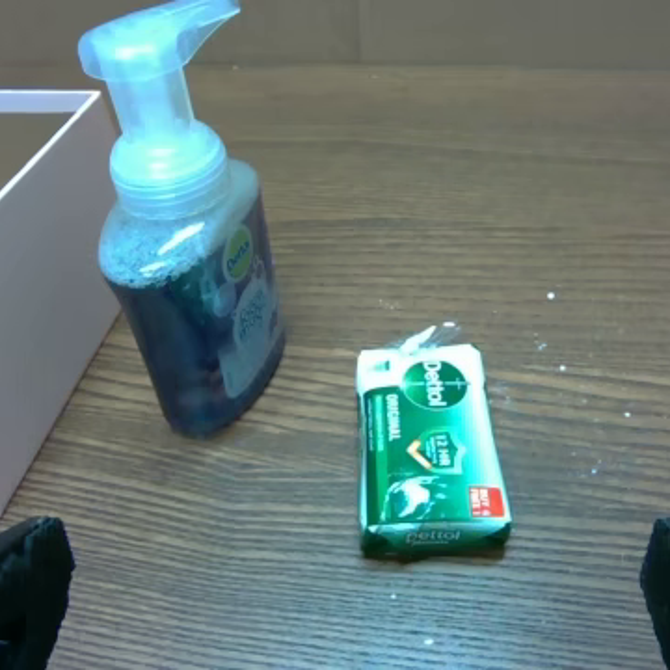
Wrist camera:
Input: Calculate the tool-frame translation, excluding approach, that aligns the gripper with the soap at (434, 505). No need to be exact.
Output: 3 cm to the right; 8 cm down.
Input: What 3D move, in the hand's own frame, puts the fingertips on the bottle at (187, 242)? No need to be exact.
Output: 6 cm to the left; 1 cm up; 14 cm forward.
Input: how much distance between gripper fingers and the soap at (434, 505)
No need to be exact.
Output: 13 cm.
